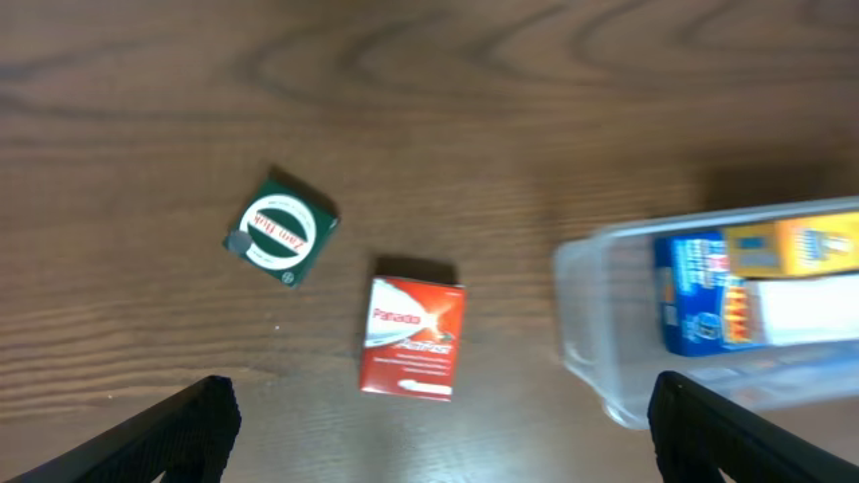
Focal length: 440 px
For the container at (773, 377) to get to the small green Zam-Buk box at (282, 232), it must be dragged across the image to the left.
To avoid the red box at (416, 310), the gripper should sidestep right.
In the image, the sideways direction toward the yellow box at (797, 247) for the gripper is right.
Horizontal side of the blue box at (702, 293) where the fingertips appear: left
